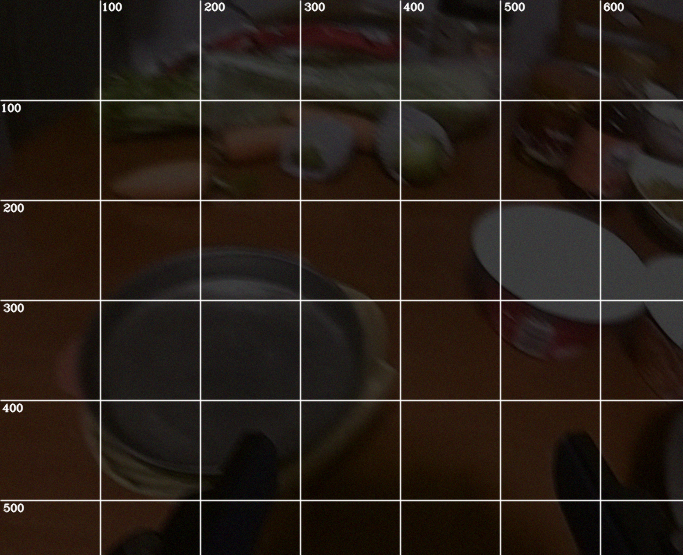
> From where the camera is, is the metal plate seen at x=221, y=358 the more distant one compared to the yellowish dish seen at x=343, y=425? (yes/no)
yes
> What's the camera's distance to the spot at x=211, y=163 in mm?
457 mm
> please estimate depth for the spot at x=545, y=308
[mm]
249 mm
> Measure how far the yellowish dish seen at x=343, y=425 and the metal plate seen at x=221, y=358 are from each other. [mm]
85 mm
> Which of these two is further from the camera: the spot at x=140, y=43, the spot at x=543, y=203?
the spot at x=140, y=43
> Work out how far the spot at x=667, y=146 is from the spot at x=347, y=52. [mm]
392 mm
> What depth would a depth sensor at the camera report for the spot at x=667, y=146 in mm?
515 mm
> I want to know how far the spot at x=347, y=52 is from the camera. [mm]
500 mm
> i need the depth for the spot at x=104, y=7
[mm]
1081 mm
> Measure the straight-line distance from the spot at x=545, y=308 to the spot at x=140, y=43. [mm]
1426 mm
